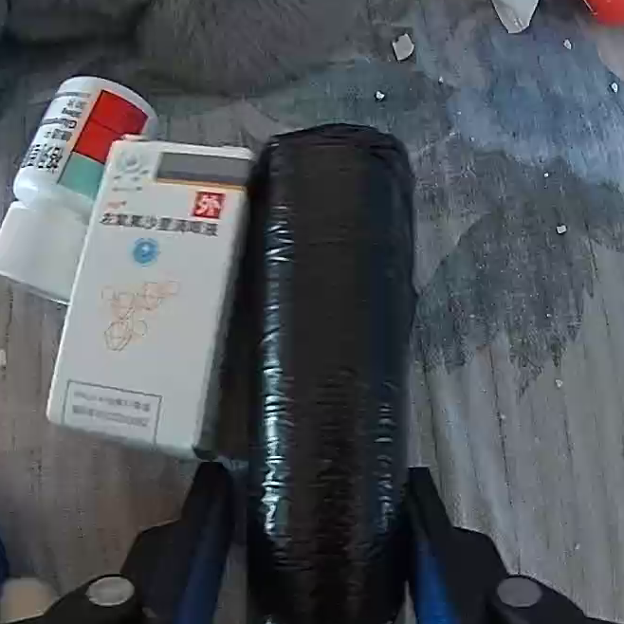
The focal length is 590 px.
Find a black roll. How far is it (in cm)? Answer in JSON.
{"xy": [333, 211], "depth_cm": 10.8}
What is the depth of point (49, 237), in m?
0.118
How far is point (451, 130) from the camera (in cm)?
15.1
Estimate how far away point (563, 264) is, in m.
0.144
